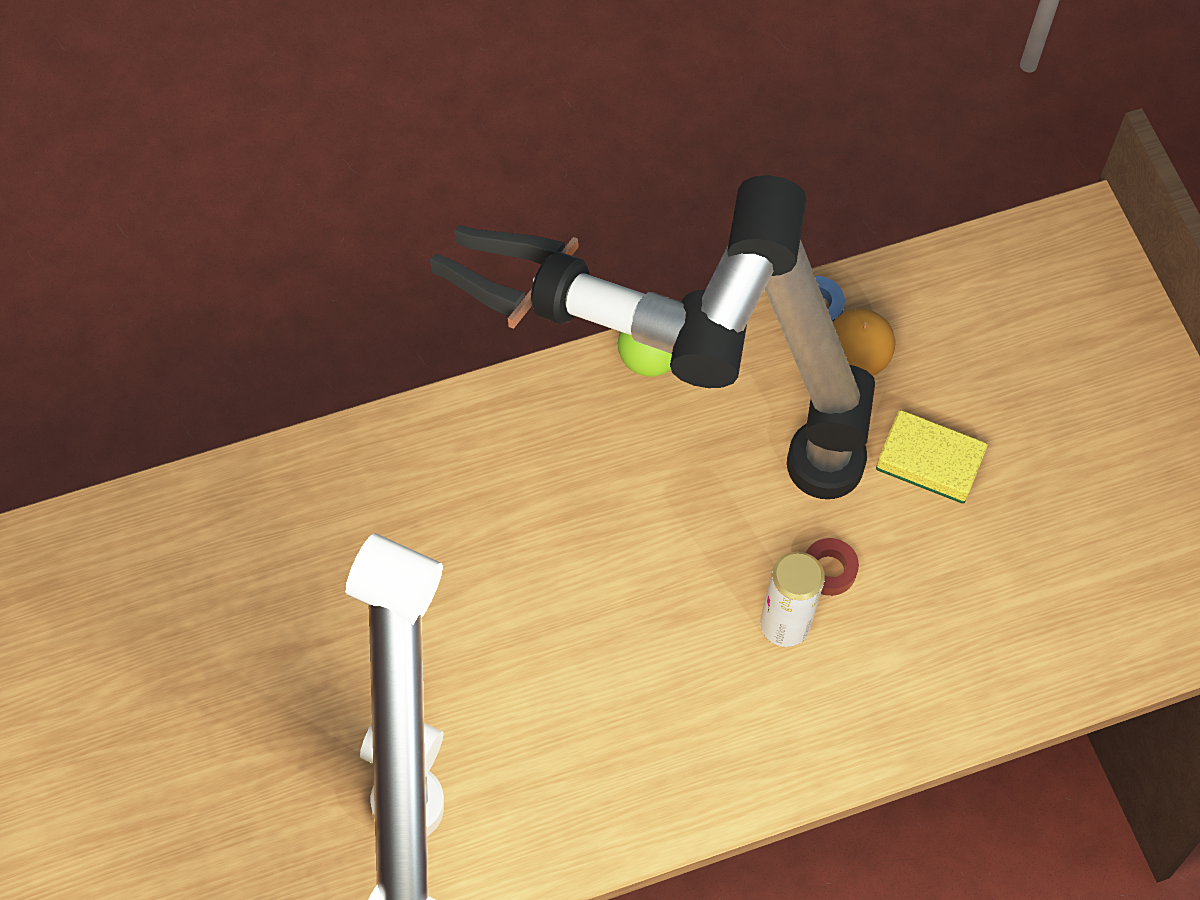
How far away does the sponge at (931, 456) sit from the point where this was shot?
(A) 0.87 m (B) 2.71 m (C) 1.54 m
(B) 2.71 m

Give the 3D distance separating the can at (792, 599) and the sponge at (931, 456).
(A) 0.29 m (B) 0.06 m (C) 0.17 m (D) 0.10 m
(A) 0.29 m

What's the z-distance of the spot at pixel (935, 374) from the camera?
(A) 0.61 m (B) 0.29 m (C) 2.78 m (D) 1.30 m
(C) 2.78 m

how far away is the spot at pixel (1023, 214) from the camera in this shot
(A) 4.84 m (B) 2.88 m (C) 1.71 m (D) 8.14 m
(B) 2.88 m

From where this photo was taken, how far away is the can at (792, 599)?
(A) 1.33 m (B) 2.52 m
(B) 2.52 m

